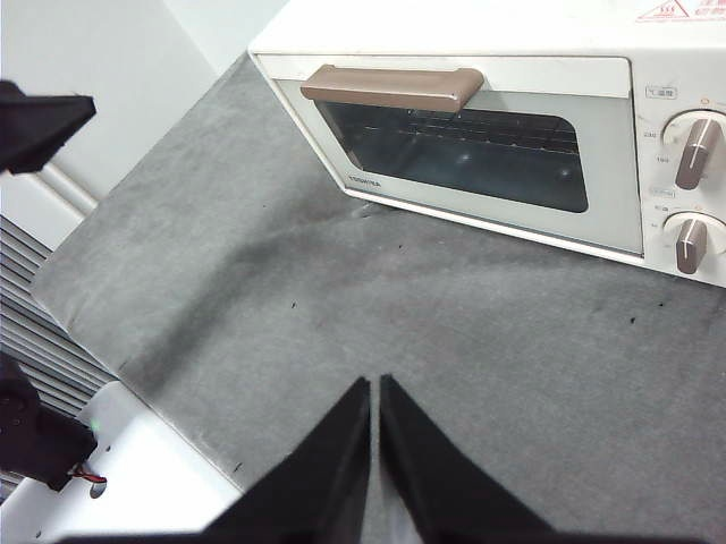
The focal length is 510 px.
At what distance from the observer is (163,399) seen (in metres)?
0.52

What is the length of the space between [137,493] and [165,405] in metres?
0.08

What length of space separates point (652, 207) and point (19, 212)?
1575 mm

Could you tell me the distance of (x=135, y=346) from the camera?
1.913ft

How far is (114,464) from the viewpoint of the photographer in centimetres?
49.4

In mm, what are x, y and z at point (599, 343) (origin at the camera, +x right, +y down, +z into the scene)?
(163, 53, 368)

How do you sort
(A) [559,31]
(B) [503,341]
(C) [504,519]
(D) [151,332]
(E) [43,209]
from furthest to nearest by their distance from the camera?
(E) [43,209]
(D) [151,332]
(B) [503,341]
(A) [559,31]
(C) [504,519]

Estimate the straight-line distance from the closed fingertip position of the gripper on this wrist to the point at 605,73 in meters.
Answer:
0.20

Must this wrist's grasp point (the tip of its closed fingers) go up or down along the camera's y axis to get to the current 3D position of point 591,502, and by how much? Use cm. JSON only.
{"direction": "down", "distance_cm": 11.3}

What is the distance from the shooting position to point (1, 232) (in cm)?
136.7

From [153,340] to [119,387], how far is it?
2.31 inches

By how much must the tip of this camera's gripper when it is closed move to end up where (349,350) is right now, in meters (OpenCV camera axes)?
(-0.021, 0.042, 0.334)

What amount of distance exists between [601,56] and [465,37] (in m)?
0.08

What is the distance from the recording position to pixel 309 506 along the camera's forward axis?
7.1cm

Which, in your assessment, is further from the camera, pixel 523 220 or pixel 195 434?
pixel 195 434

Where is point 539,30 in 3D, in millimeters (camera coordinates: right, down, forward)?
(85, -122, 261)

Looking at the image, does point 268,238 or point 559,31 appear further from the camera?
point 268,238

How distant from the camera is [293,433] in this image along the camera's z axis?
432mm

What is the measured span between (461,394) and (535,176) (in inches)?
6.70

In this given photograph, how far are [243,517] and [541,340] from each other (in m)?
0.35

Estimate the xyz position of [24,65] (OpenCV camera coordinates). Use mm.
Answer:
(-891, -528, 1309)

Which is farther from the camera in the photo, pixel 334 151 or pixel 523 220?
pixel 334 151

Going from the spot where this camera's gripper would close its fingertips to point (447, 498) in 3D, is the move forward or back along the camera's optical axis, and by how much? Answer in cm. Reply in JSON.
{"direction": "back", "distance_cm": 5.1}

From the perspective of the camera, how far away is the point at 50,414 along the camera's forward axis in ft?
1.57

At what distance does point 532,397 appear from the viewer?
367mm

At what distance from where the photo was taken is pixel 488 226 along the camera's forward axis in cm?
44.1

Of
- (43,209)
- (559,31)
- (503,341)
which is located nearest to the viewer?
(559,31)
